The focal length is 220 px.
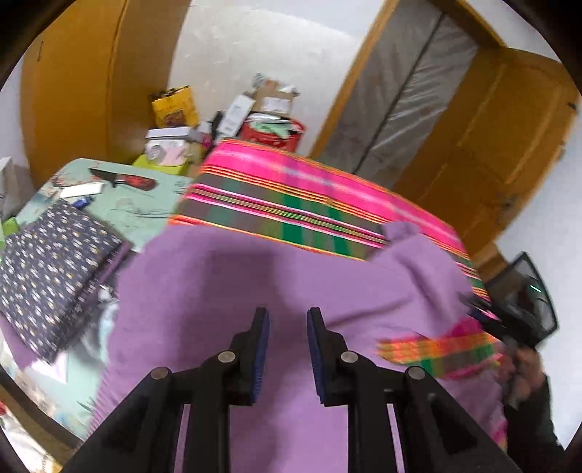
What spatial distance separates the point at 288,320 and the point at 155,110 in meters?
1.237

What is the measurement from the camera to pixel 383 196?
0.519 meters

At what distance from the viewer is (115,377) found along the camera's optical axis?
0.419ft

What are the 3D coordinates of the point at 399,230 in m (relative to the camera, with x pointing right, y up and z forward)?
(0.204, 0.047, 0.377)

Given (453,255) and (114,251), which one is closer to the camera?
(114,251)

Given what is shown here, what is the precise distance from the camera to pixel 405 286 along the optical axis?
0.301 metres

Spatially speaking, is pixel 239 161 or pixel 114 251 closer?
pixel 114 251

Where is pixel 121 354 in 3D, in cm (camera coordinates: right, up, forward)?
(-14.8, -8.7, 14.1)

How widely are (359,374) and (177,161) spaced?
44.05 inches

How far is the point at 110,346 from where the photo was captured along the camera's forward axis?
141 mm

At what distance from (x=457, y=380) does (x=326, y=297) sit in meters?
0.283

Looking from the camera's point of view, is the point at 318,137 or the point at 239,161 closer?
the point at 239,161

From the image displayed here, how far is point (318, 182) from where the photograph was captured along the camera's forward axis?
1.446 feet

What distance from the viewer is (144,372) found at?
141mm

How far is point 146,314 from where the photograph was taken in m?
0.172

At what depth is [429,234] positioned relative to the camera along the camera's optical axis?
20.00 inches

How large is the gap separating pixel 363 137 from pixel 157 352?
171.1 cm

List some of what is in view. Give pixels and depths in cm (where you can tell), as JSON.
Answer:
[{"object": "mint table cover", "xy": [138, 207], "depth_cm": 39.6}, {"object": "knife", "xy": [123, 178], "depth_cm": 41.4}, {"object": "wrapped mattress", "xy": [400, 94], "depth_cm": 111.2}, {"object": "wooden door", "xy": [502, 138]}, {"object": "purple garment", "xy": [255, 277], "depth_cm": 23.0}, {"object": "folded dark floral garment", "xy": [51, 262]}]
